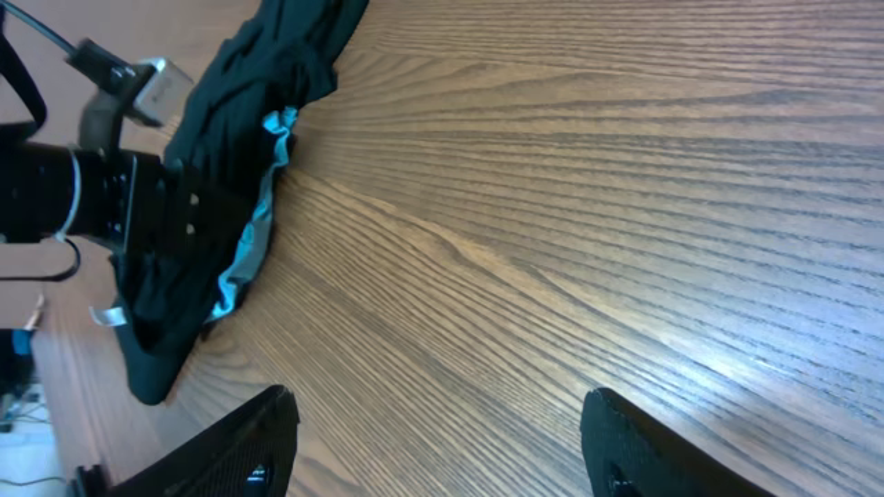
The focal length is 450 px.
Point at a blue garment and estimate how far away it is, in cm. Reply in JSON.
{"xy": [241, 274], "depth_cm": 39.0}
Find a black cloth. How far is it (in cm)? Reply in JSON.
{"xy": [268, 75], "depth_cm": 40.7}
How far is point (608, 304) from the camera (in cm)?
21.9
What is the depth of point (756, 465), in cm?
17.0
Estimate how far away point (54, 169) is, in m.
0.260
